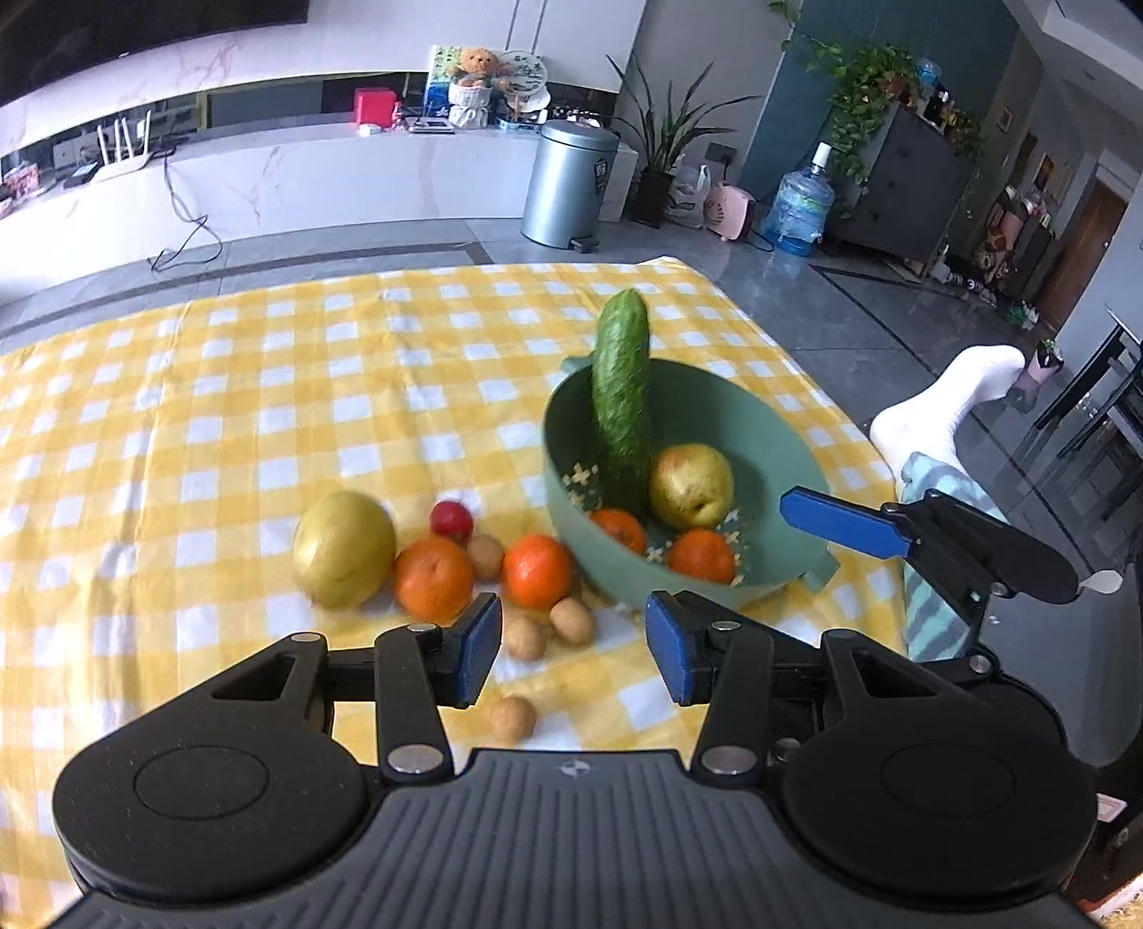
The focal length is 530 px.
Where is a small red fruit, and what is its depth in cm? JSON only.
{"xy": [452, 520], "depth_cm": 32.6}
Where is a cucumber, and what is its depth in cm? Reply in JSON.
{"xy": [622, 401], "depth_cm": 34.2}
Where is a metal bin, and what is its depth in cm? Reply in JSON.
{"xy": [568, 183], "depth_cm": 147.1}
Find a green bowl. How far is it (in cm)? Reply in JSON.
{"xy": [779, 458], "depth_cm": 38.2}
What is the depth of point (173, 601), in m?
0.256
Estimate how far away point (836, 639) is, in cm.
9.1
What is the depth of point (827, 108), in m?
1.980
